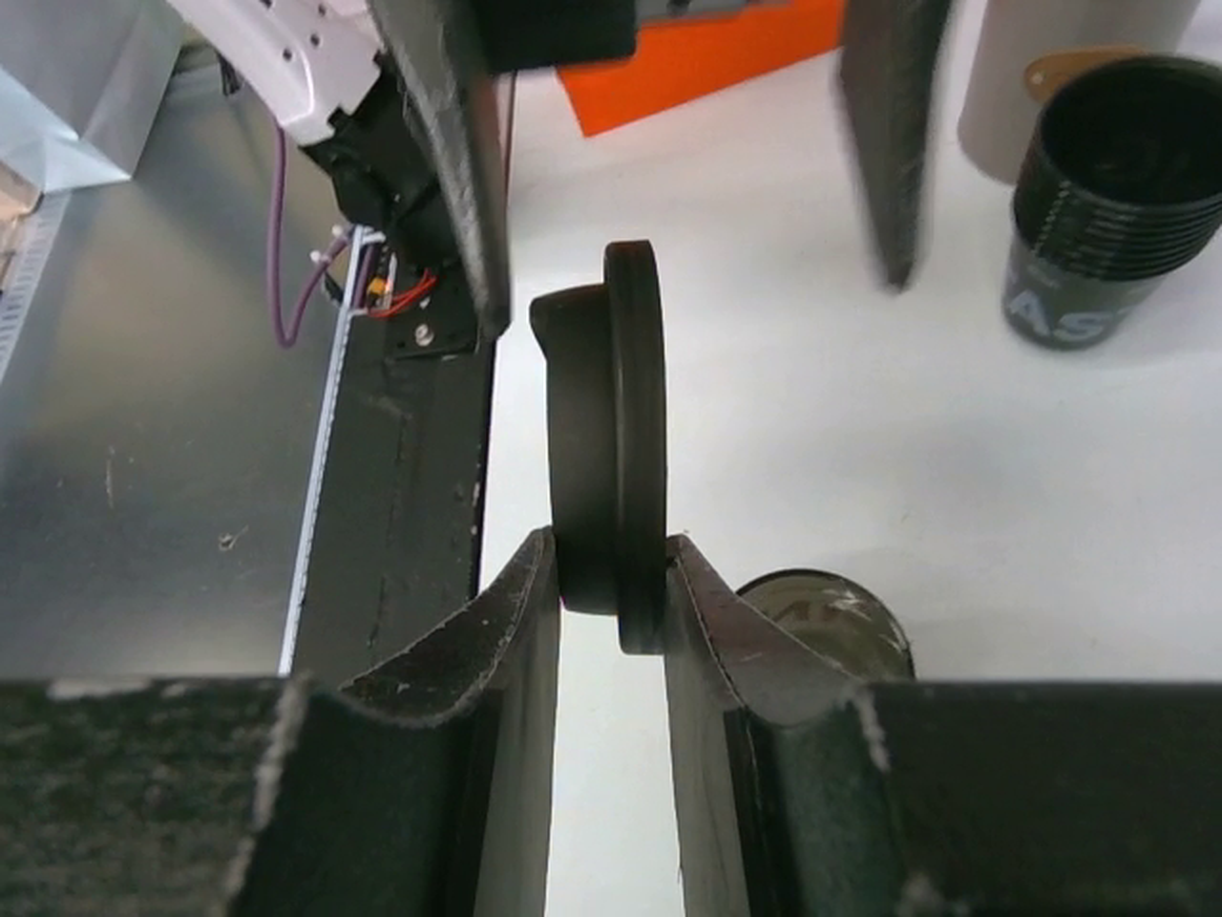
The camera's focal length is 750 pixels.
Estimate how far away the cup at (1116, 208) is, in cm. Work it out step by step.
True size ≈ 13.7 cm
Edges: (1104, 338), (1132, 58)
Size in the image = sqrt((1132 - 1104)^2 + (338 - 58)^2) = 281 px
Distance = focal length * true size / size in the image = 750 * 13.7 / 281 = 36.6 cm
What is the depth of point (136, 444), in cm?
58.2
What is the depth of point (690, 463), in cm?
46.2
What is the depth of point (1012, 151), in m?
0.459
